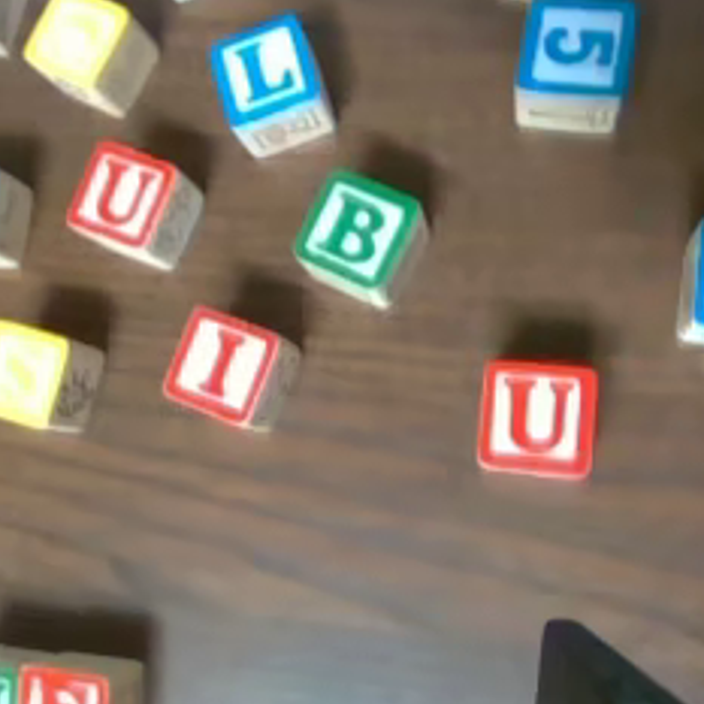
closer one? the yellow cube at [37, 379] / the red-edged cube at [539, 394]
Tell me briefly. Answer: The red-edged cube.
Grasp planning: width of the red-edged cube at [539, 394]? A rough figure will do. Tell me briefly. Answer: About 0.03 m across.
